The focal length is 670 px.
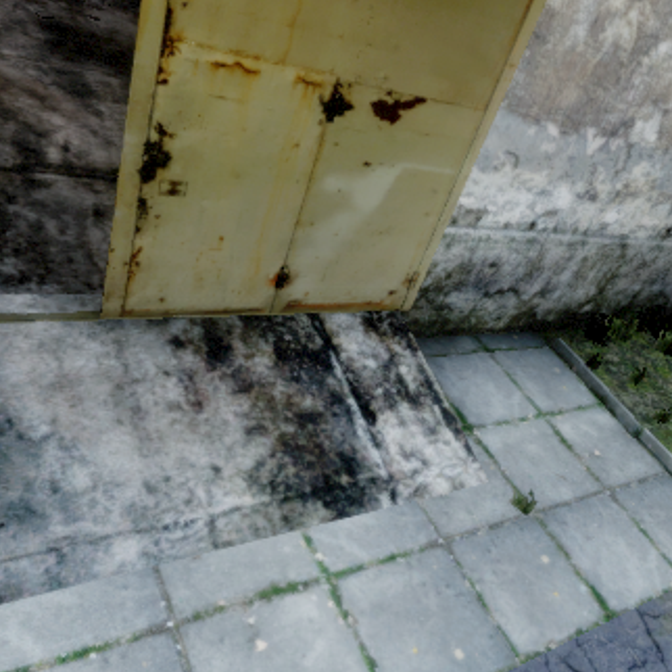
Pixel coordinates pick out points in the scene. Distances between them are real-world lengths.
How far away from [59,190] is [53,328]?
1.98 m

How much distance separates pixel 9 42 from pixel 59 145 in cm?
265

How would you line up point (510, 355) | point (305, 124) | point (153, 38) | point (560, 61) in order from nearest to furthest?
point (153, 38) < point (305, 124) < point (560, 61) < point (510, 355)

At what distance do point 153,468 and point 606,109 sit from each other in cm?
498

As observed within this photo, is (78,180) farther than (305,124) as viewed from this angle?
Yes

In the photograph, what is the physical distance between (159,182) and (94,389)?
1.48 m

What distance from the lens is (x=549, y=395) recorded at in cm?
692

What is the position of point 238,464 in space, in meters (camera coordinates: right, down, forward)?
(-0.66, 0.91, 4.83)

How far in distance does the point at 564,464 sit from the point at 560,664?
2097 mm

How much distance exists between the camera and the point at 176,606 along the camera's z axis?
4.01 m

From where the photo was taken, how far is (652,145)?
661 centimetres

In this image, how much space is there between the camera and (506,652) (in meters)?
4.32

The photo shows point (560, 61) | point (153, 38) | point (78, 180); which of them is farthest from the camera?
point (78, 180)

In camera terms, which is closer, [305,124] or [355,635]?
[355,635]

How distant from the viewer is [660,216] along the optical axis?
7518mm

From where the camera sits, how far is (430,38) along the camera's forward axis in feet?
15.6

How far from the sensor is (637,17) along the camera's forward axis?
5453mm

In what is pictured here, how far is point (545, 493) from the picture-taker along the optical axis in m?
5.67

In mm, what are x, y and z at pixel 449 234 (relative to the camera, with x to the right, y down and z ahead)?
(1096, -951, 6208)

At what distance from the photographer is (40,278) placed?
17.7 ft

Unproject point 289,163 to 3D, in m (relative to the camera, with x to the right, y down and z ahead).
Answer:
(-0.31, -1.25, 4.97)

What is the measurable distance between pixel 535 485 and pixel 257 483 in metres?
2.50

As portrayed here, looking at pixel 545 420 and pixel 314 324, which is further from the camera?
pixel 545 420
